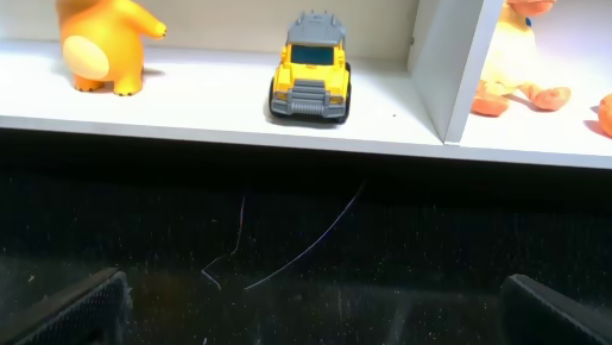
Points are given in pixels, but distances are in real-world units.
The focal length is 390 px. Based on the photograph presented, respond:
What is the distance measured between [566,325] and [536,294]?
0.01 meters

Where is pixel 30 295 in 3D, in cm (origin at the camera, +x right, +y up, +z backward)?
(-19.8, -8.8, -26.4)

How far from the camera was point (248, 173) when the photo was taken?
413mm

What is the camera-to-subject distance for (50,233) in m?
0.32

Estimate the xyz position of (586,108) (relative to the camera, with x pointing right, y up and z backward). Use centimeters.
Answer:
(26.4, 6.0, -37.3)

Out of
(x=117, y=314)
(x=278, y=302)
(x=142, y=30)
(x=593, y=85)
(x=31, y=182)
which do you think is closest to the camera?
(x=117, y=314)

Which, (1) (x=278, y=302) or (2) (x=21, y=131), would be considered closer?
(1) (x=278, y=302)

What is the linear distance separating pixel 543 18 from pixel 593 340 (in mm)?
410

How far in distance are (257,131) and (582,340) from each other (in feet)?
0.83

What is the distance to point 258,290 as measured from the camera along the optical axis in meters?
0.28

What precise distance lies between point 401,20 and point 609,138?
0.22 m

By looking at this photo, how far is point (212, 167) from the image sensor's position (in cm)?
41.7

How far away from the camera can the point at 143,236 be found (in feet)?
1.06

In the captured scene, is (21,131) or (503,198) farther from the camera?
(21,131)

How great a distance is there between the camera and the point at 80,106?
12.50 inches

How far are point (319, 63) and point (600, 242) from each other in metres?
0.30

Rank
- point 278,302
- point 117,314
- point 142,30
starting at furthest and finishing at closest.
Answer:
point 142,30 > point 278,302 > point 117,314

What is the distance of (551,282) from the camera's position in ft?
1.02

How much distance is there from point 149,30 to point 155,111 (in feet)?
0.23

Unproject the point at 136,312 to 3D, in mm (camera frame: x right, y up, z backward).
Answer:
(-118, -97, -260)

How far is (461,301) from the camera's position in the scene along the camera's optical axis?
29.0 centimetres

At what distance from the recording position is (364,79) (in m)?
0.40

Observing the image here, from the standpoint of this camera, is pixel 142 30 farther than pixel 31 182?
No
